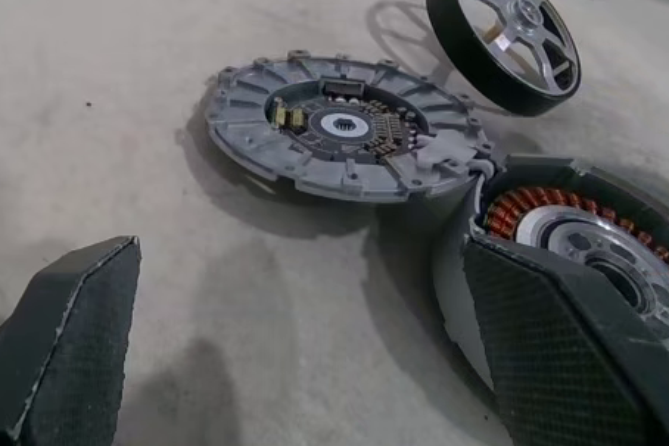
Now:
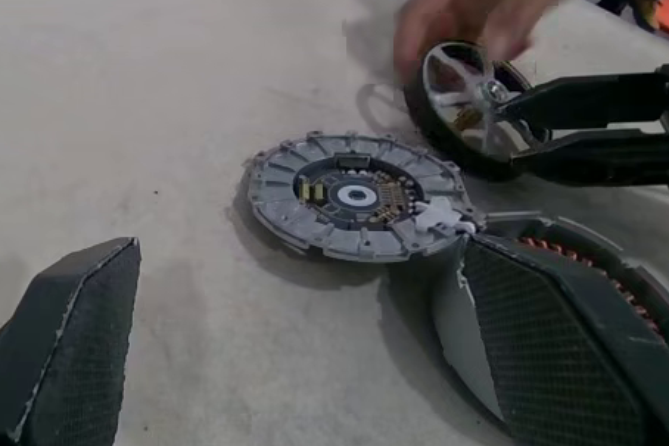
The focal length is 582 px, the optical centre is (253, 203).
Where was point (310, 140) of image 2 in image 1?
[291, 60]
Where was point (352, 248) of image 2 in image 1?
[334, 181]
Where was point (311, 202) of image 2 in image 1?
[286, 128]
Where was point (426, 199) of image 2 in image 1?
[431, 132]
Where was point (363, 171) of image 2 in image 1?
[354, 99]
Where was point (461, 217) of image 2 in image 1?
[476, 154]
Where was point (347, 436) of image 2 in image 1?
[310, 429]
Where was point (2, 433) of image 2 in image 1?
on the gripper
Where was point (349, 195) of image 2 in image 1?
[335, 123]
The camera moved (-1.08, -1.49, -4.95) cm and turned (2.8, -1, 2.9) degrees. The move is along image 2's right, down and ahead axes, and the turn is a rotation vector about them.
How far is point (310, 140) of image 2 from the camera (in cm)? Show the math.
In image 1: (291, 60)
Lens distortion: small
Corrected for the turn = (291, 60) rotated by (-2.8, 1, -2.9) degrees = (294, 88)
Disparity in y = 88 - 140 = -52 px
Pixels from centre = 88 - 203 = -115 px
Depth = (focal length * move down - pixels from centre * move ahead) / disparity = (582 * (-1.49) - (-115) * (-4.95)) / (-52) = (-867.18 - 569.25) / (-52) = -1436.43 / (-52) = 27.6 cm
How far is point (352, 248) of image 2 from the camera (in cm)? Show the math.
In image 1: (334, 181)
Lens distortion: small
Corrected for the turn = (334, 181) rotated by (-2.8, 1, -2.9) degrees = (344, 205)
Disparity in y = 205 - 248 = -43 px
Pixels from centre = 205 - 203 = 2 px
Depth = (focal length * move down - pixels from centre * move ahead) / disparity = (582 * (-1.49) - 2 * (-4.95)) / (-43) = (-867.18 - (-9.9)) / (-43) = -857.28 / (-43) = 19.9 cm
